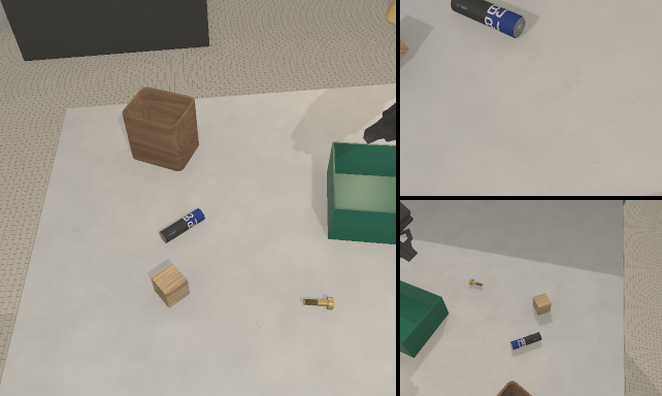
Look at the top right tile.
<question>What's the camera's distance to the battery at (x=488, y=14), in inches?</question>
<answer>That's 13.4 in.</answer>
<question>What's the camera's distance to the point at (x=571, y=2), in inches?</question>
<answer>I'd estimate 13.9 in.</answer>
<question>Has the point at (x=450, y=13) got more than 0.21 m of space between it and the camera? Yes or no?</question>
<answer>yes</answer>
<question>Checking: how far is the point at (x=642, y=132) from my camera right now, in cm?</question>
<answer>Its depth is about 29.6 cm.</answer>
